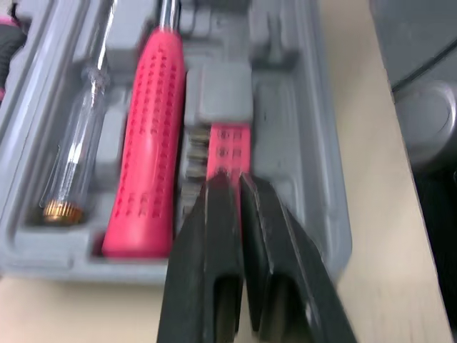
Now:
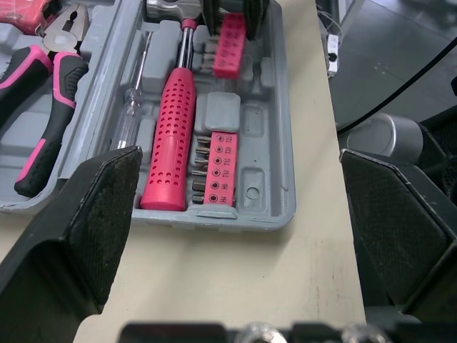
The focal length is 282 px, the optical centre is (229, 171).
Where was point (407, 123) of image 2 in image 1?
out of view
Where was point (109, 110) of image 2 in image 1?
[56, 102]
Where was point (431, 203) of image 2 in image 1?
on the gripper
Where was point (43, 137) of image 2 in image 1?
out of view
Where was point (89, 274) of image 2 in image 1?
on the gripper
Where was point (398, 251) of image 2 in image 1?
on the gripper
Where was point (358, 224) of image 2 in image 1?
on the gripper
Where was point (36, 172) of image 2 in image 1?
out of view
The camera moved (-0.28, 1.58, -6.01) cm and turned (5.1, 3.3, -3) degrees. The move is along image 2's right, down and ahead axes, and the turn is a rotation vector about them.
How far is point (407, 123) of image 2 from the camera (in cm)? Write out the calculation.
Same point in image 1: out of view, so can't triangulate
Depth ≈ 37.9 cm
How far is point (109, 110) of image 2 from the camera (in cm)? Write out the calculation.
Same point in image 1: (56, 102)
Lens distortion: small
Corrected for the turn = (56, 102) rotated by (-5.1, -3.3, 3) degrees = (40, 117)
Parallax in x = 40 - 109 = -69 px
Pixels from centre = 40 - 229 = -189 px
Depth = (focal length × move right - pixels from centre × move ahead) / parallax = (282 × (-0.28) - (-189) × (-6.01)) / (-69) = (-78.96 - 1135.89) / (-69) = -1214.85 / (-69) = 17.6 cm
